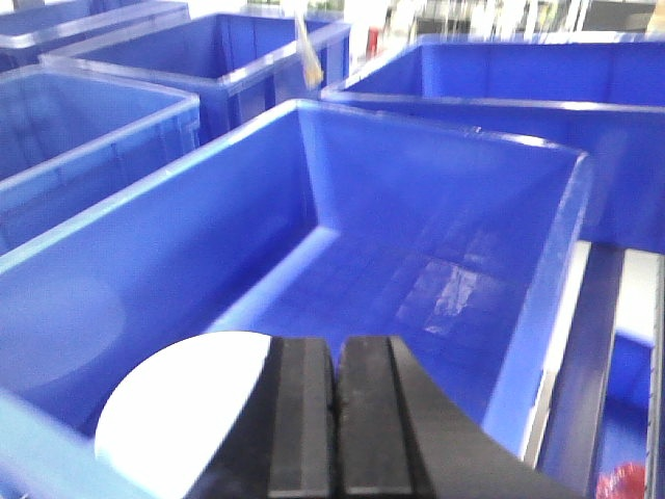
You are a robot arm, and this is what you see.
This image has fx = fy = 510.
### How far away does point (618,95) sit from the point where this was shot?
796 mm

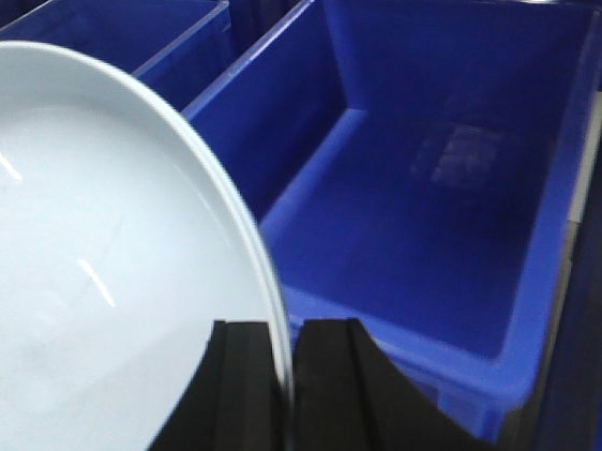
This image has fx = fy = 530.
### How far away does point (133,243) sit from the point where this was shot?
147 mm

